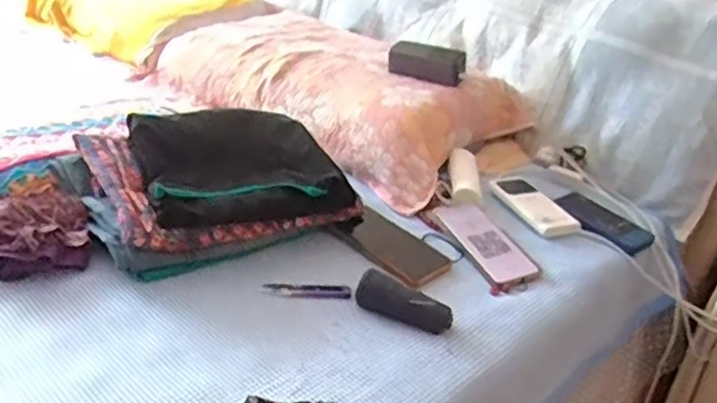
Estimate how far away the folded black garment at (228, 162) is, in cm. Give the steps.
Edge pixels: (145, 191), (347, 179)
True size across the view ≈ 25.5 cm
Size in the image = √((347 − 145)² + (191 − 179)²) = 202 px
Focal length ≈ 650 px
Depth = focal length × true size ÷ size in the image = 650 × 25.5 ÷ 202 = 82.1 cm
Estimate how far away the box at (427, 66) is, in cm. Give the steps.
Edge pixels: (388, 55), (465, 69)
True size across the view ≈ 13.4 cm
Size in the image = √((465 − 388)² + (69 − 55)²) = 78 px
Depth = focal length × true size ÷ size in the image = 650 × 13.4 ÷ 78 = 111.7 cm
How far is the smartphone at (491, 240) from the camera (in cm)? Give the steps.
Edge pixels: (440, 206), (518, 282)
True size across the view ≈ 14.7 cm
Size in the image = √((518 − 440)² + (282 − 206)²) = 109 px
Depth = focal length × true size ÷ size in the image = 650 × 14.7 ÷ 109 = 87.7 cm
